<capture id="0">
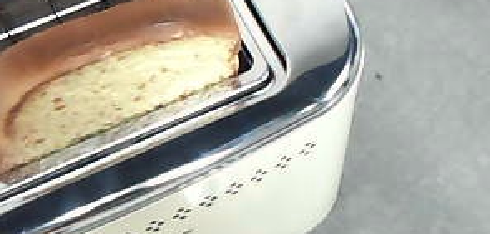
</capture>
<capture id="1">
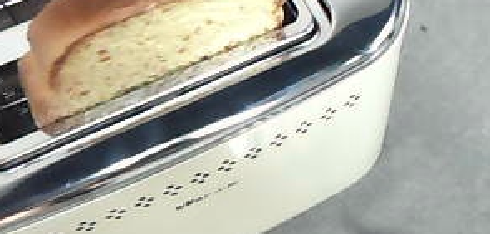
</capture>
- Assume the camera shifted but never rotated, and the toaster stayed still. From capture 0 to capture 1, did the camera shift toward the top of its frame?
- no
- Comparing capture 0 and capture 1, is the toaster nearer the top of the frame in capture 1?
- yes
